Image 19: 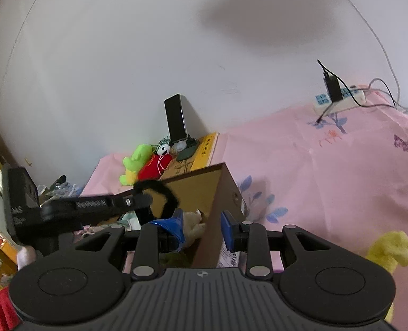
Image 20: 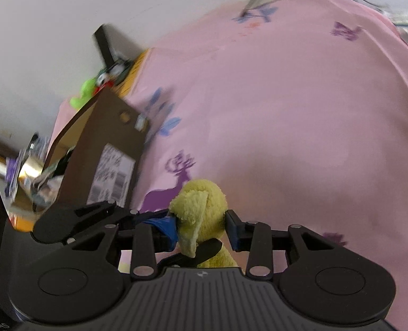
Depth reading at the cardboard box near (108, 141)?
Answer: 26.2 centimeters
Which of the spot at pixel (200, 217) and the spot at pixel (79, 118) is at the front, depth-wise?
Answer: The spot at pixel (200, 217)
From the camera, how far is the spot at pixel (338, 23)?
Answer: 18.4 centimeters
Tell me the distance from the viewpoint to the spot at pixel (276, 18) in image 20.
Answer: 26.7 centimeters
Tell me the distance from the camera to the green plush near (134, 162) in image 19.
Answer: 69.9 centimeters
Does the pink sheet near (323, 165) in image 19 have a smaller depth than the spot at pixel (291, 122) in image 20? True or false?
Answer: False
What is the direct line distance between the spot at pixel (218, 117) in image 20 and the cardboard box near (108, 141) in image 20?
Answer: 16.0 centimeters
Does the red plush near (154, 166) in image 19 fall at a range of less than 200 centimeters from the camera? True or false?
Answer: True
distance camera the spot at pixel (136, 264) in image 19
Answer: 6.3 centimeters
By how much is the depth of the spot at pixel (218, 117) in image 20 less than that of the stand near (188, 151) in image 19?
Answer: 44.2 centimeters
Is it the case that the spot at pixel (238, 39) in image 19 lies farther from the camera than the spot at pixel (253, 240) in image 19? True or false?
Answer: True
